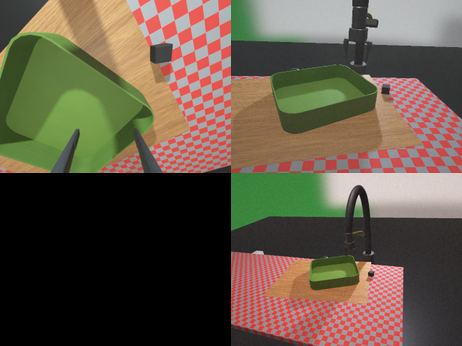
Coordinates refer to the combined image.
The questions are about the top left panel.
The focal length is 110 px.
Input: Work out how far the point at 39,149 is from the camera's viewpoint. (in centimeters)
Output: The camera sees the point at 39,149 at a depth of 28.8 cm.
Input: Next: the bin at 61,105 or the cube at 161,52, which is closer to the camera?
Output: Looking at the bin at 61,105 and the cube at 161,52, what sits nearer the lens is the cube.
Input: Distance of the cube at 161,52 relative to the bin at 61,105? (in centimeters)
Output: The direct distance between the bin at 61,105 and the cube at 161,52 works out to 24.4 cm.
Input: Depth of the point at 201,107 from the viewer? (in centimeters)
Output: The point at 201,107 is at a depth of 29.6 cm.
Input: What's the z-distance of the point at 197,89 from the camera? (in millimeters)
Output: The estimated depth of the point at 197,89 from the camera is 271 mm.
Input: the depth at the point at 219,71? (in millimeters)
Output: From the lens, the point at 219,71 is about 257 mm away.
